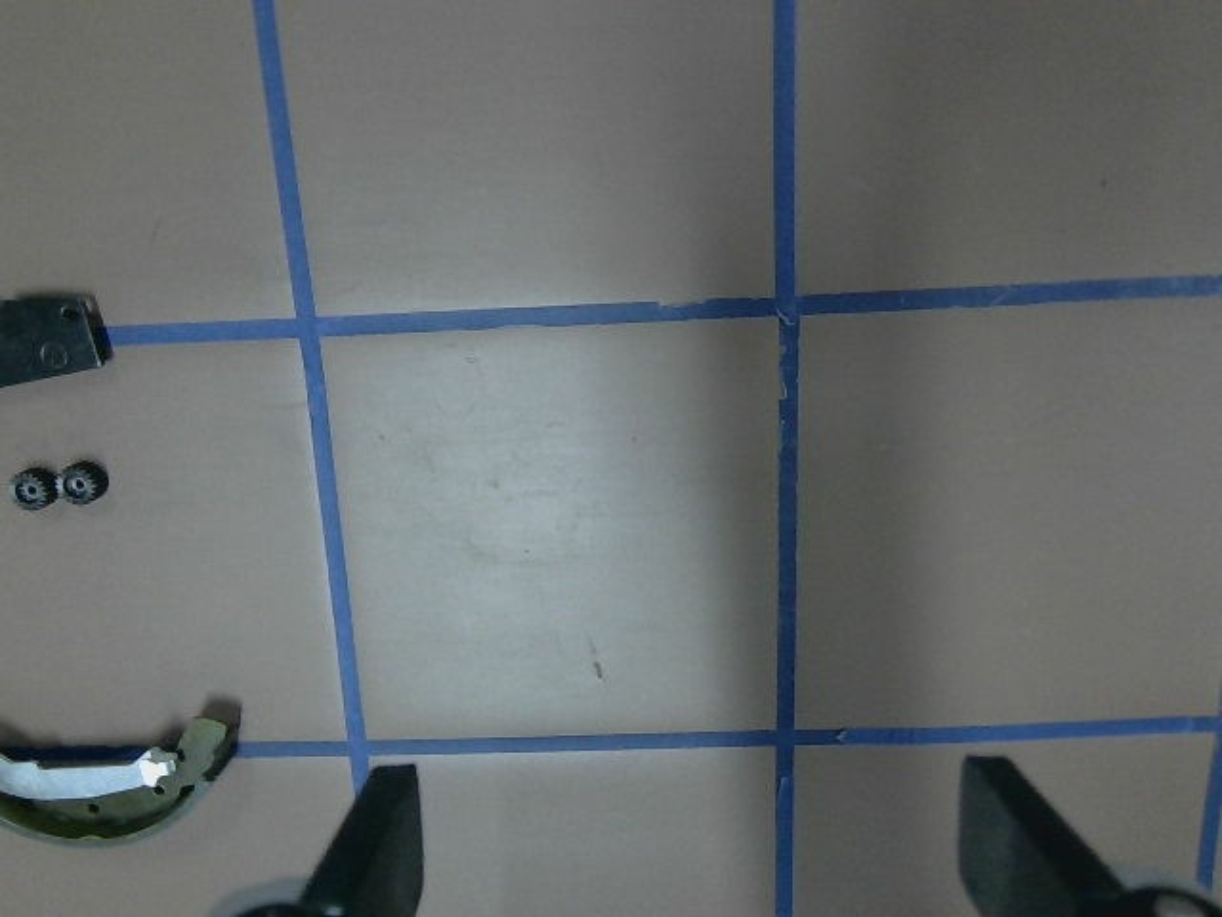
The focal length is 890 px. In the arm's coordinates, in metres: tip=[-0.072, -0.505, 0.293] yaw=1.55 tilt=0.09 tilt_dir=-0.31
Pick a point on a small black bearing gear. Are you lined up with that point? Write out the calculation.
Small black bearing gear: pixel (31, 488)
Spot straight below the gripper: (659, 454)
Gap right in the image ≈ -0.328 m
Gap up in the image ≈ -0.010 m
Image right, in the arm's axes = (cos(yaw), sin(yaw)) = (cos(1.55), sin(1.55)) = (0.021, 1.000)
Image up, in the arm's axes = (-sin(yaw), cos(yaw)) = (-1.000, 0.021)
Move = gap right × image right + gap up × image up = -0.328 × (0.021, 1.000) + (-0.010) × (-1.000, 0.021) = (0.003, -0.328) m
New position = tip + move = (-0.072, -0.505) + (0.003, -0.328) = (-0.069, -0.833) m
Distance to move = √(0.003² + (-0.328)²) = 0.328 m
Lined up (within 0.02 m)? 0.328 ≥ 0.02, so no
